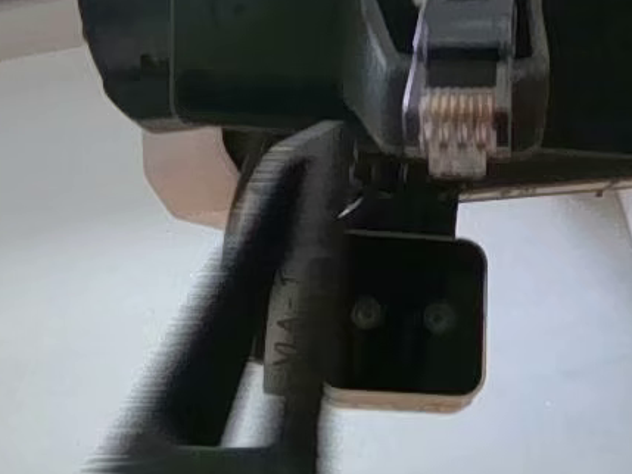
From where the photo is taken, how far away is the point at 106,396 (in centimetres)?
210.0

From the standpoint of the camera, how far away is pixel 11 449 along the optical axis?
2068 millimetres

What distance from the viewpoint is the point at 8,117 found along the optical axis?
108.54 inches

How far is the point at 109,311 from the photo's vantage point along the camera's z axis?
225.4cm

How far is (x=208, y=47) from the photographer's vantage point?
8.77 inches

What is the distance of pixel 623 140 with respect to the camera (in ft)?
0.69

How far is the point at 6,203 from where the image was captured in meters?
2.54

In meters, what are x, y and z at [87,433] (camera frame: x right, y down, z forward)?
(-0.461, 0.402, 2.050)

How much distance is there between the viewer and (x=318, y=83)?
0.725 ft

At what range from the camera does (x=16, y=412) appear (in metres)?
2.12
